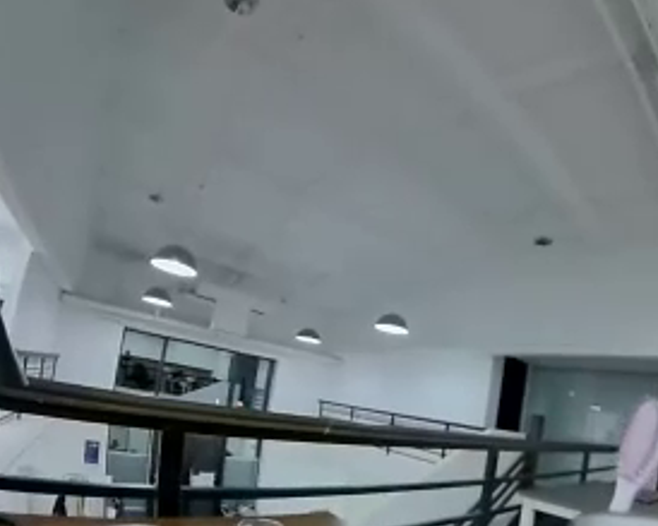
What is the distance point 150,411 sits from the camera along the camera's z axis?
0.85 m

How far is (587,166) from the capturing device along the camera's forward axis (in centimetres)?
294.9

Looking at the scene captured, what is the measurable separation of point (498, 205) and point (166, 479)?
397.6cm

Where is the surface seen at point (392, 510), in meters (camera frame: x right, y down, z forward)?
(0.432, 2.148, 2.693)

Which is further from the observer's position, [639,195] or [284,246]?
[284,246]

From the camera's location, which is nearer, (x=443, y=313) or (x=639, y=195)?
(x=639, y=195)

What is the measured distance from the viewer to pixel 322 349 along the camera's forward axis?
7604mm

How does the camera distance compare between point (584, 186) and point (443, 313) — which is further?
point (443, 313)

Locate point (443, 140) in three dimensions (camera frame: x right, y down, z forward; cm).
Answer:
(95.9, -115.6, 333.2)

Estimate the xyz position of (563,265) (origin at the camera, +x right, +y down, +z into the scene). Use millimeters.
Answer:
(3121, -152, 4385)

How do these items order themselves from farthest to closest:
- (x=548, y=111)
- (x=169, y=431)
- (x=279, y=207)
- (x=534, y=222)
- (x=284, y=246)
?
(x=284, y=246), (x=279, y=207), (x=534, y=222), (x=548, y=111), (x=169, y=431)

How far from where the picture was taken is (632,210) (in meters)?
3.09

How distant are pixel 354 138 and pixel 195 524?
3.38 metres

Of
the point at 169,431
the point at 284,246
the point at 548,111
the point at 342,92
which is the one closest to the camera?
the point at 169,431

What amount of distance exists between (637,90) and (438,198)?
2.34 m

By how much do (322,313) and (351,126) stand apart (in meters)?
4.57

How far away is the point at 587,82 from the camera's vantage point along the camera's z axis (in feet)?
7.48

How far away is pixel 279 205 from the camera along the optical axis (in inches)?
189.01

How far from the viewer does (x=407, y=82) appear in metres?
2.91

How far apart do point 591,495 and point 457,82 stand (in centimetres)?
309.5

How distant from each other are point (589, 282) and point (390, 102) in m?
3.36

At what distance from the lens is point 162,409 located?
863mm

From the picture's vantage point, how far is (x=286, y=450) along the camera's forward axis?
265.88 inches
